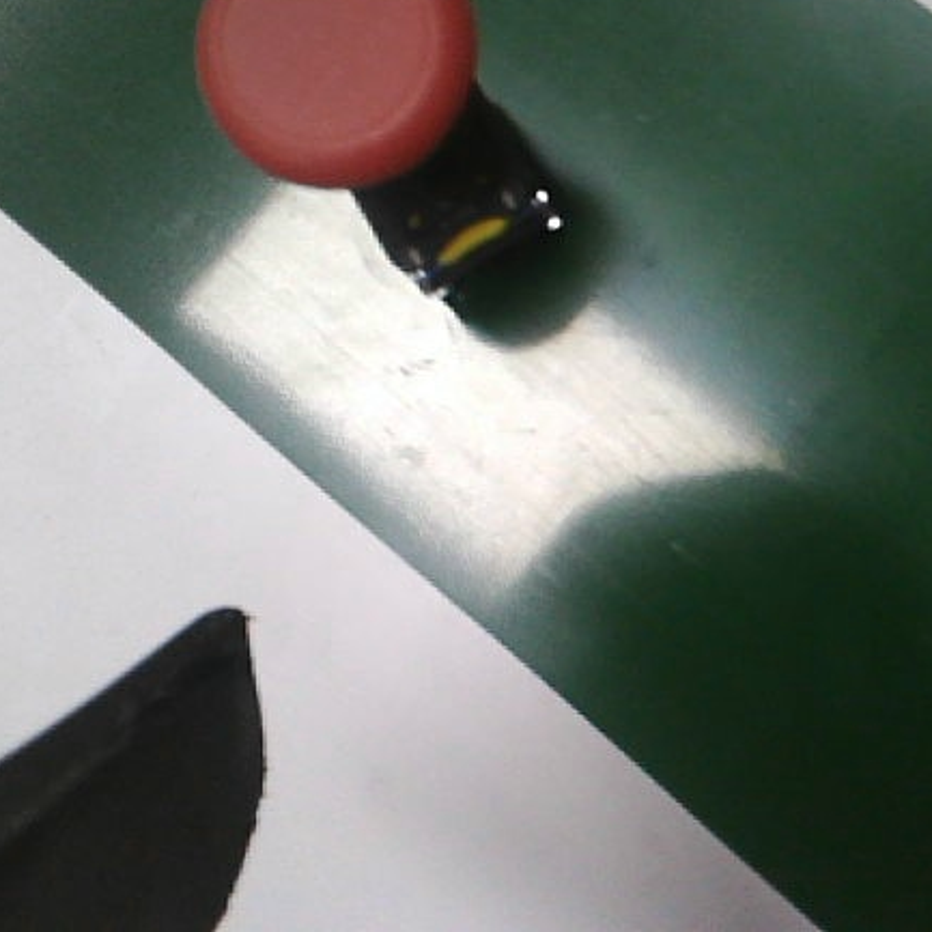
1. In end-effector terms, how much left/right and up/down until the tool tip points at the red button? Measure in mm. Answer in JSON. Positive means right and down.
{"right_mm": -35, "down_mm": -66}
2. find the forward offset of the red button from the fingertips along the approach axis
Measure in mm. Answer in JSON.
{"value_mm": 37}
